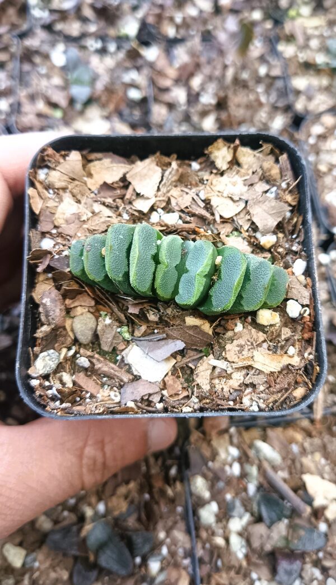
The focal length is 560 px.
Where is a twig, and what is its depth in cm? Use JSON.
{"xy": [278, 482], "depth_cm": 18.4}
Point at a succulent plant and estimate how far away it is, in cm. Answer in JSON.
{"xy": [177, 271], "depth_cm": 13.7}
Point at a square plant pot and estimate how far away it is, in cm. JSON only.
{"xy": [182, 152], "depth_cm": 15.6}
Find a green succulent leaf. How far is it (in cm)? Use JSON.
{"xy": [144, 258], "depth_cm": 13.3}
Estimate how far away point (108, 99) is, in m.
0.223
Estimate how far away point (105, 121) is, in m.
0.221
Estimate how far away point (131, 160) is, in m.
0.156
